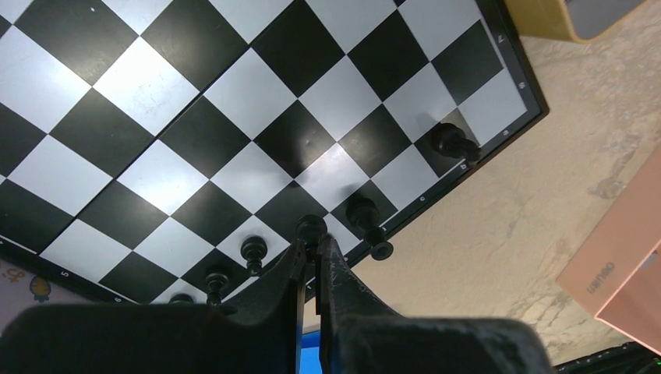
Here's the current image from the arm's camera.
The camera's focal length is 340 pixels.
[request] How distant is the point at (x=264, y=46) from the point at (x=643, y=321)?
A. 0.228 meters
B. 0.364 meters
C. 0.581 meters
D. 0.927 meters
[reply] B. 0.364 meters
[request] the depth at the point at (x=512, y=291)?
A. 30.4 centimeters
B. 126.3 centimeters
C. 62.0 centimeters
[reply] A. 30.4 centimeters
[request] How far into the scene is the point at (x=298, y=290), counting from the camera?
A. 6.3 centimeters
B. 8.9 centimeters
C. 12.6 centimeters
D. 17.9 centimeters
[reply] B. 8.9 centimeters
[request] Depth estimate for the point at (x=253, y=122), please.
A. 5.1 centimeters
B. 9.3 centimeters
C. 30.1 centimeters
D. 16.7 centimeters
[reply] D. 16.7 centimeters
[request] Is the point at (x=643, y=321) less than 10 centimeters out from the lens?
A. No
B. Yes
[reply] A. No
